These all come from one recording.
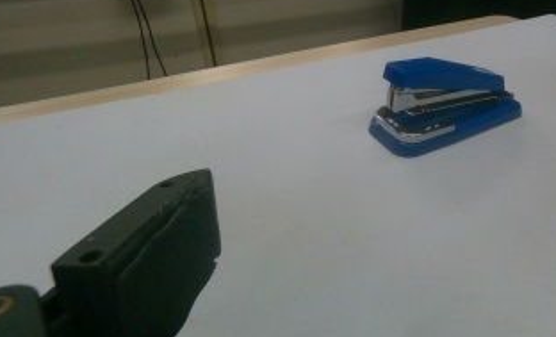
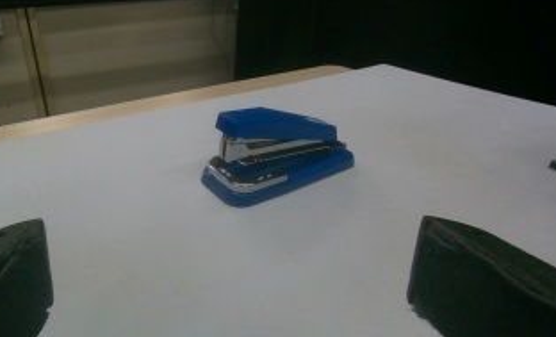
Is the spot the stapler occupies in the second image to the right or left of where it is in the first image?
left
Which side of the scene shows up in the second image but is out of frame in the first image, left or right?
right
